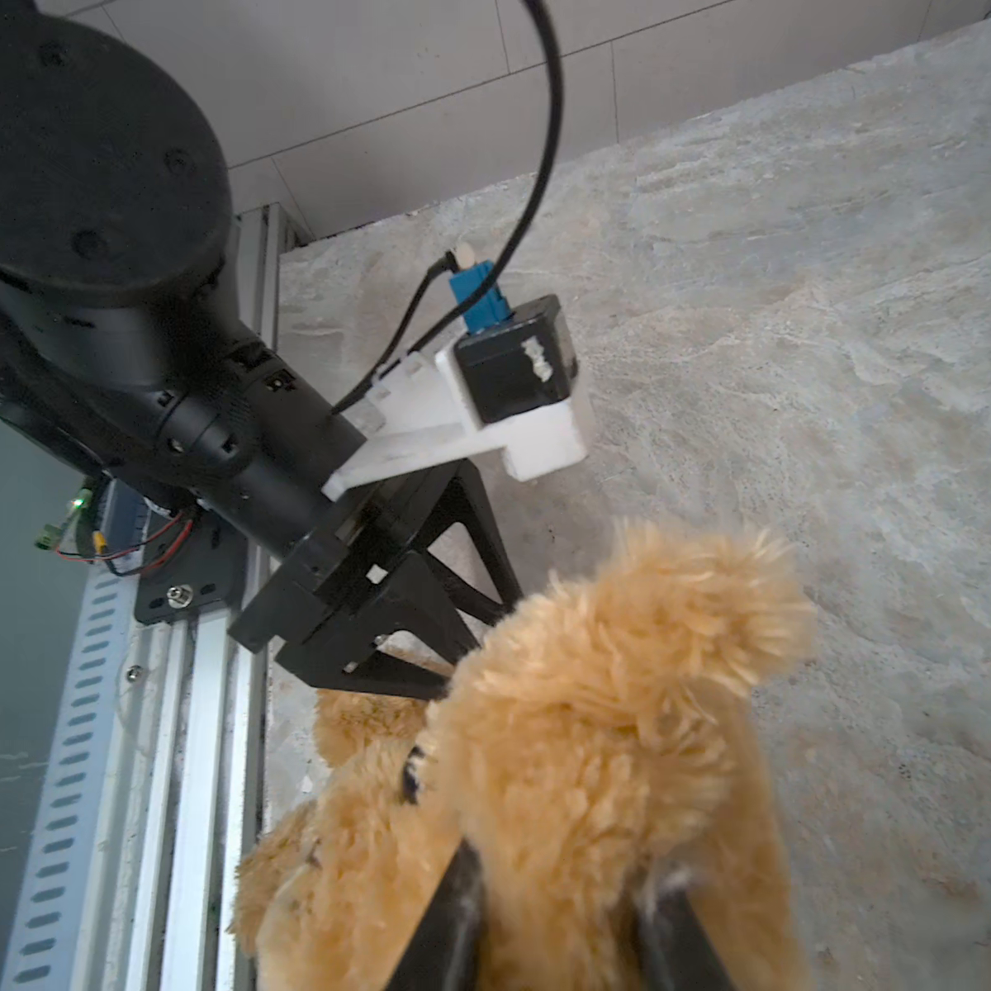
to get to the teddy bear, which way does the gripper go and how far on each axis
0.7cm right; 2.2cm up; 0.2cm back
